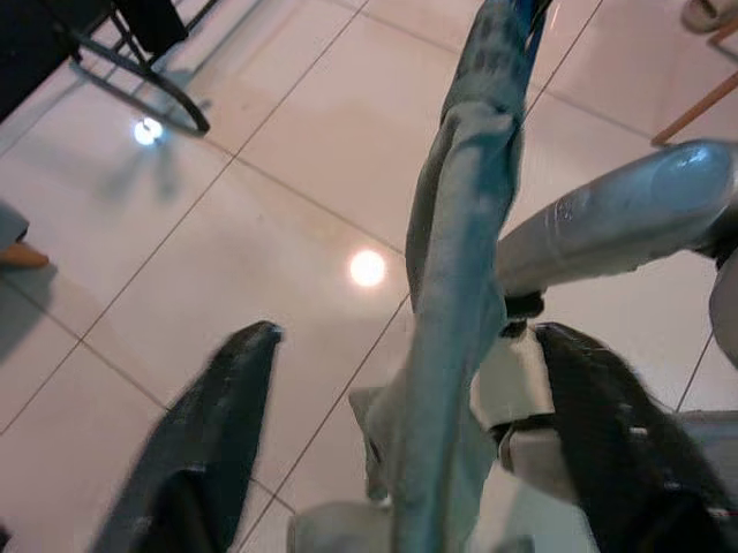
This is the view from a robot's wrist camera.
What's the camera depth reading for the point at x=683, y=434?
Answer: 73 millimetres
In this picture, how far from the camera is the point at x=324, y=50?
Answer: 1224 millimetres
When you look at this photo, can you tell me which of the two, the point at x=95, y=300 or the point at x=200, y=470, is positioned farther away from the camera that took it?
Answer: The point at x=95, y=300
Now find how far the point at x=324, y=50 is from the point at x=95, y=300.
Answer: 829 millimetres
